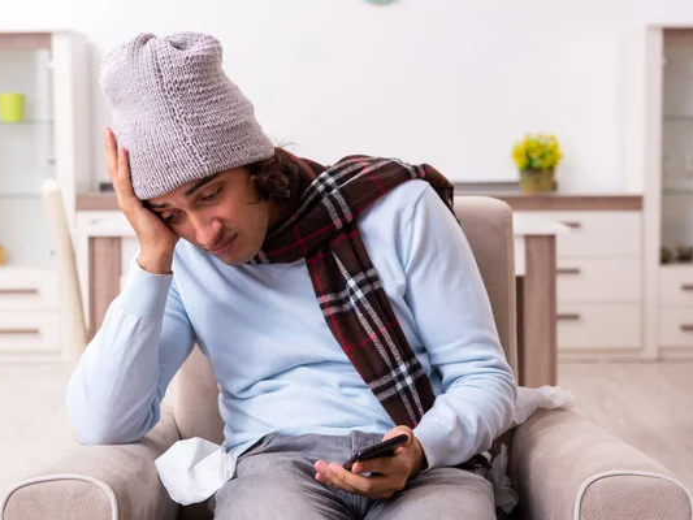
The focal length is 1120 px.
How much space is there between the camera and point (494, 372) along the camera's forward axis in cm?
157

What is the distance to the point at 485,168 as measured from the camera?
17.3 ft

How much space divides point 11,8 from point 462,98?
7.05 ft

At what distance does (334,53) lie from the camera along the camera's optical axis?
523 cm

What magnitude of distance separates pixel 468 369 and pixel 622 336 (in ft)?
11.6

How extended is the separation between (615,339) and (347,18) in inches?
75.0

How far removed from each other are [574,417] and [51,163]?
3885 mm

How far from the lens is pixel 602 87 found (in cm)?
524

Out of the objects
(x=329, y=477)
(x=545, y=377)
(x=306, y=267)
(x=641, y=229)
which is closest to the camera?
(x=329, y=477)

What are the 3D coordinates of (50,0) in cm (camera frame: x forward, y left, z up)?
(521, 138, 121)

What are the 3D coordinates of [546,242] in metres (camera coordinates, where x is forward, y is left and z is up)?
(3.23, -0.58, 0.05)

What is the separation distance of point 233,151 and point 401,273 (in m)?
0.31

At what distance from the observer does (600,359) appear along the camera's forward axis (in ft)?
16.3

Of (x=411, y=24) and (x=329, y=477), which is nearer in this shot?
(x=329, y=477)

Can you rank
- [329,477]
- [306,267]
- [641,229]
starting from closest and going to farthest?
[329,477] < [306,267] < [641,229]

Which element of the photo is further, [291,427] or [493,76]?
[493,76]

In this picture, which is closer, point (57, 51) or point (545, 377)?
point (545, 377)

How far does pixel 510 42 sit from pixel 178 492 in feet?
13.2

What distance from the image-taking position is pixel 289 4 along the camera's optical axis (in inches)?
205

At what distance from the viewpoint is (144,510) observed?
151cm

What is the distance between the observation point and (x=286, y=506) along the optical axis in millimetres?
1428

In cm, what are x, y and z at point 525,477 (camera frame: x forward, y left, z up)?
(163, -26, -32)

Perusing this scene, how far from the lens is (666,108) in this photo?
16.5 feet
